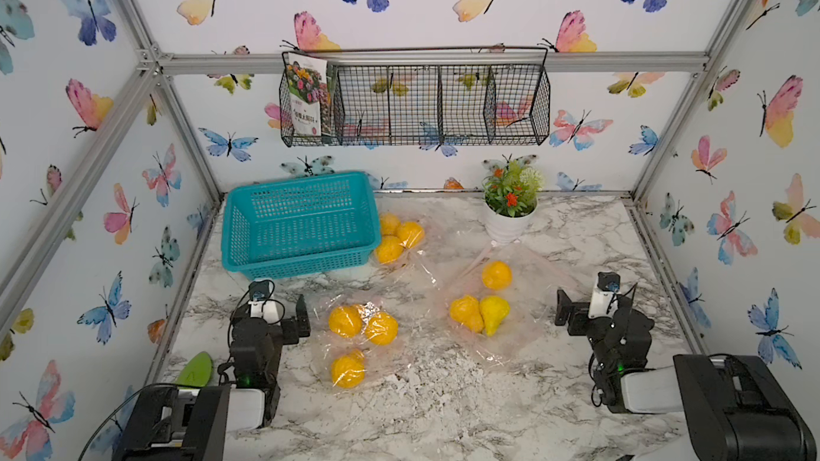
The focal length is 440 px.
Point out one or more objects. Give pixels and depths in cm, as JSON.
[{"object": "clear bag of lemons front", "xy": [357, 337], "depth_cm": 90.4}, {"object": "white pot artificial plant", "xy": [511, 198], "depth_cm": 101.4}]
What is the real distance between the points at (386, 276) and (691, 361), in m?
0.661
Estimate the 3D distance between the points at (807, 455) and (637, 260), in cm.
69.2
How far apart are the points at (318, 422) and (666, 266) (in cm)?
93.0
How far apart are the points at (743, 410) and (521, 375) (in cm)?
46.3
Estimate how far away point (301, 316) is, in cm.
84.1
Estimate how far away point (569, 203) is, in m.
1.216
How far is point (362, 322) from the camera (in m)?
0.911
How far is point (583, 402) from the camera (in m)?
0.874
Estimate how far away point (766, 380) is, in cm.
49.5
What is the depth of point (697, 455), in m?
0.489
